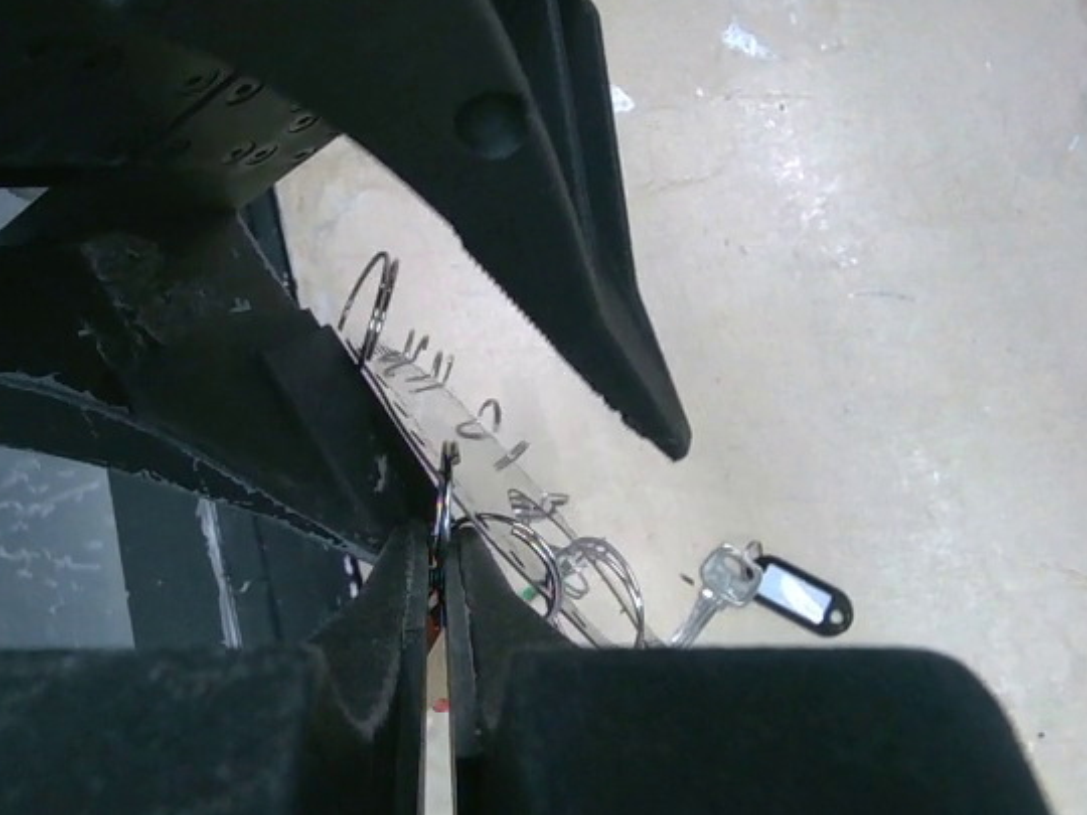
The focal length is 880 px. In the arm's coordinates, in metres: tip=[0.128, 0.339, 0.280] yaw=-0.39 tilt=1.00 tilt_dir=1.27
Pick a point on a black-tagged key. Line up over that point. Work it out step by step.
Black-tagged key: at (794, 594)
Going straight down, the gripper lands at: (517, 511)
Offset right in the image: about 0.122 m
Offset up in the image: about -0.036 m
Image right, in the arm's axes = (cos(yaw), sin(yaw)) = (cos(-0.39), sin(-0.39)) = (0.925, -0.380)
Image up, in the arm's axes = (-sin(yaw), cos(yaw)) = (0.380, 0.925)
Move = offset right * image right + offset up * image up = 0.122 * (0.925, -0.380) + (-0.036) * (0.380, 0.925) = (0.099, -0.080) m
Goal = tip + move = (0.128, 0.339) + (0.099, -0.080) = (0.227, 0.259) m
Distance to move = sqrt(0.099^2 + (-0.080)^2) = 0.127 m
Lined up to begin with (within 0.02 m)? 0.127 >= 0.02, so no
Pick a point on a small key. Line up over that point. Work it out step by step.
Small key: at (727, 568)
Going straight down, the gripper lands at: (517, 511)
Offset right in the image: about 0.094 m
Offset up in the image: about -0.025 m
Image right, in the arm's axes = (cos(yaw), sin(yaw)) = (cos(-0.39), sin(-0.39)) = (0.925, -0.380)
Image up, in the arm's axes = (-sin(yaw), cos(yaw)) = (0.380, 0.925)
Move = offset right * image right + offset up * image up = 0.094 * (0.925, -0.380) + (-0.025) * (0.380, 0.925) = (0.077, -0.059) m
Goal = tip + move = (0.128, 0.339) + (0.077, -0.059) = (0.205, 0.280) m
Distance to move = sqrt(0.077^2 + (-0.059)^2) = 0.097 m
Lined up to begin with (within 0.02 m)? 0.097 >= 0.02, so no
